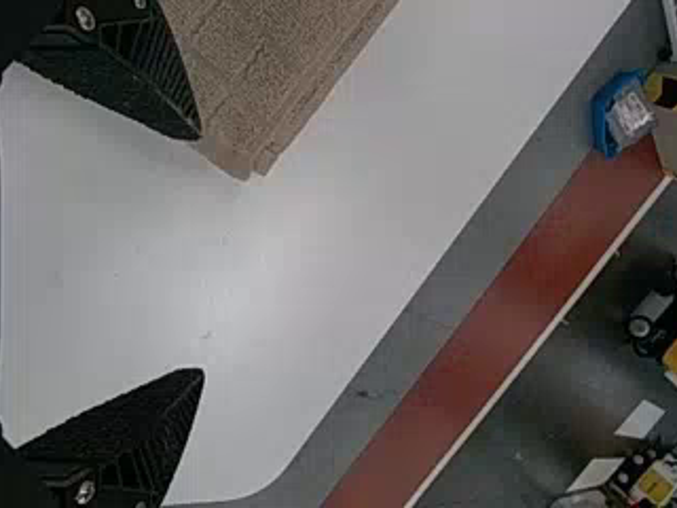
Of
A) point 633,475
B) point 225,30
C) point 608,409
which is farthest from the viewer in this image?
point 633,475

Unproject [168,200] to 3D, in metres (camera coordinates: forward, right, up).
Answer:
(0.259, -0.092, 0.029)

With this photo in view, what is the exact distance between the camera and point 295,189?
29.4 cm

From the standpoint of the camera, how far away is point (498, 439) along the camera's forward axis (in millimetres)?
3105

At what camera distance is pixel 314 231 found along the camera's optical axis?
319mm

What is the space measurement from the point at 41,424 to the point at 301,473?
6.200 feet

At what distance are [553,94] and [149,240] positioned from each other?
328 mm

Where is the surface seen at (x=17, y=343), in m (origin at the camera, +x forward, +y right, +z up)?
(0.256, -0.167, -0.047)

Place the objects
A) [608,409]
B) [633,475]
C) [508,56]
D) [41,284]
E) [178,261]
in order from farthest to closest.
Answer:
1. [633,475]
2. [608,409]
3. [508,56]
4. [178,261]
5. [41,284]

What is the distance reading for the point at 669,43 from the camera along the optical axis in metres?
1.778

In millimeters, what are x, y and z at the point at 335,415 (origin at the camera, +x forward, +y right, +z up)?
(1900, -10, -666)

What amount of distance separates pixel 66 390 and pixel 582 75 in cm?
186.1

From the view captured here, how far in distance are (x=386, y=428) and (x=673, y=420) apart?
23.791ft

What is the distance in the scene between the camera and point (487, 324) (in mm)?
2188

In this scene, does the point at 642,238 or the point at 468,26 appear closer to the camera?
the point at 468,26

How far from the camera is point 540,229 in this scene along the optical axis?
6.595 ft

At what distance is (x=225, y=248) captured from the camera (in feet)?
0.956

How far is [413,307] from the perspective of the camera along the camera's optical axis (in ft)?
5.920

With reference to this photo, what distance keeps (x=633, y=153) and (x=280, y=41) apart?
7.984ft

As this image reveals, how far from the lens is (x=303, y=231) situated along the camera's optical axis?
12.40 inches

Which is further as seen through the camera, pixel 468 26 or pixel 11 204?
pixel 468 26

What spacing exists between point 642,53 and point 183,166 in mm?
2121
